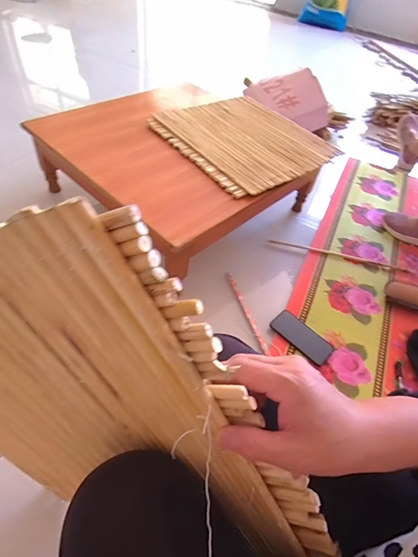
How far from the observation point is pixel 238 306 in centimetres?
94.0

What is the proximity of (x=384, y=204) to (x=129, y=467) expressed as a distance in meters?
1.350

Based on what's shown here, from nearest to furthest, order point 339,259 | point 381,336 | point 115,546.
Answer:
1. point 115,546
2. point 381,336
3. point 339,259

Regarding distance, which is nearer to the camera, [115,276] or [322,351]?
[115,276]

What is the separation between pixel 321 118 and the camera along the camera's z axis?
151.5cm

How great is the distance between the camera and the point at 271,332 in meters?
0.908

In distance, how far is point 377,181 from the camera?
1413mm

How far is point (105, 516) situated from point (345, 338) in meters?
0.785

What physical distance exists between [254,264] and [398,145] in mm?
1022

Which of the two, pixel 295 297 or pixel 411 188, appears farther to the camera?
pixel 411 188

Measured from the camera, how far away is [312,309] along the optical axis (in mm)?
951

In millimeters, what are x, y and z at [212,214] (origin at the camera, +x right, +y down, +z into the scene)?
(8, -156, 824)

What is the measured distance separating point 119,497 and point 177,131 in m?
0.995

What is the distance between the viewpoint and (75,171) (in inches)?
36.41

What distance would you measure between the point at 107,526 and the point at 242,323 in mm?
669

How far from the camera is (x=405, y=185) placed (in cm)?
142.2

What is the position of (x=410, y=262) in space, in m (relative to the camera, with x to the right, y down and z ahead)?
(0.678, -0.053, 1.140)

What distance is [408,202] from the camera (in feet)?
4.458

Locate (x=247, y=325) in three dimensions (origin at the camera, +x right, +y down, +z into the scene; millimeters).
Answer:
(102, 126, 901)

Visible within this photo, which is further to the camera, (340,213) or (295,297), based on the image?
(340,213)

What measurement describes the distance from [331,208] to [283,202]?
20.0 cm

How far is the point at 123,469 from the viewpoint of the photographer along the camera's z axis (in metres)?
0.287

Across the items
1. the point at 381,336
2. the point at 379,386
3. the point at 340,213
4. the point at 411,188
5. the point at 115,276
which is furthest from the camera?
the point at 411,188
